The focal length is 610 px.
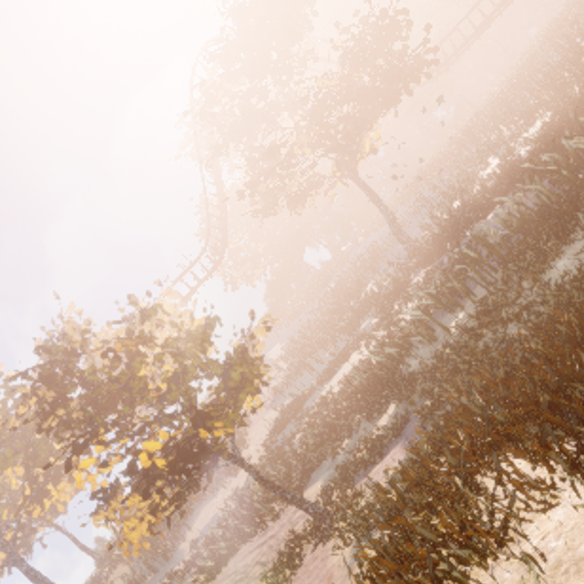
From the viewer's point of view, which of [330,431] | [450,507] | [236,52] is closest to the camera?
[450,507]

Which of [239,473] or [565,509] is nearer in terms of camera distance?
[565,509]

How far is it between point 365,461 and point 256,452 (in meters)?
18.8

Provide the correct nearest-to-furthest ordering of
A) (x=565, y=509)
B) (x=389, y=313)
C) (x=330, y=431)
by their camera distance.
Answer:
(x=565, y=509), (x=330, y=431), (x=389, y=313)

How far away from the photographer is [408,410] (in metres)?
14.0

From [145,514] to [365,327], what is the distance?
21707mm

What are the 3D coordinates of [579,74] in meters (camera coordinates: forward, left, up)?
(32.08, -12.63, 9.34)

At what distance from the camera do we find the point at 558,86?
3511 cm

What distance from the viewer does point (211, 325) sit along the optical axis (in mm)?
12832

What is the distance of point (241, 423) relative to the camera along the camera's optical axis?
444 inches

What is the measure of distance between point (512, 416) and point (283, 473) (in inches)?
617

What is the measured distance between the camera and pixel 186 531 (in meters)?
30.3

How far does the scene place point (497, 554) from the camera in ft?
15.0

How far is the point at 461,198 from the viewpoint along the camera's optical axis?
35.2 m

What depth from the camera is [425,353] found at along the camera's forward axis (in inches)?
663

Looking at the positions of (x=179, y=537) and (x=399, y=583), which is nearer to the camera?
(x=399, y=583)

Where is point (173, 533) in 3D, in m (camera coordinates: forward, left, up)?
(30.79, 6.41, -13.15)

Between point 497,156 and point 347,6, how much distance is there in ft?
197

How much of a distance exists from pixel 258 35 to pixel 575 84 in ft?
48.2

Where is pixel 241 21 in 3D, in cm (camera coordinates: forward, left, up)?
(3242, 275, 1280)

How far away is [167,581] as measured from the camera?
26064mm

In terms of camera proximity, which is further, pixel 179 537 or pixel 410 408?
pixel 179 537

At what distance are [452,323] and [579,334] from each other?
9.84 meters
